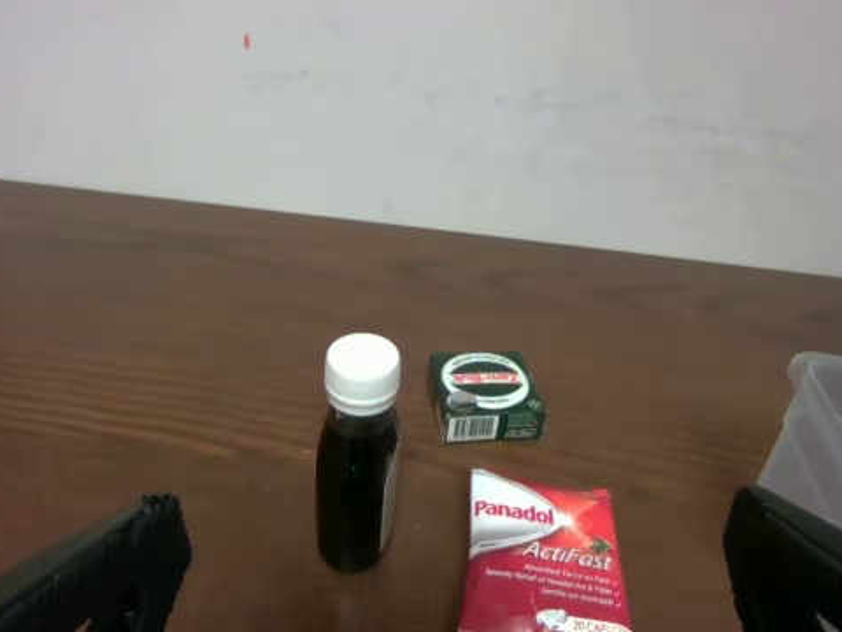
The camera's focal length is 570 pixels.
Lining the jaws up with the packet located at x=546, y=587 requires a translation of 43 millimeters right and 130 millimeters down.
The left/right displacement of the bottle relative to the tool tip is 33 millimeters left.
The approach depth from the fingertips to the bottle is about 112 millimeters.
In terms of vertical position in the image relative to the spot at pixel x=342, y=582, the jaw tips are further up.
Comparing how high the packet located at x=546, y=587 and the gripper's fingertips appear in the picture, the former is lower.
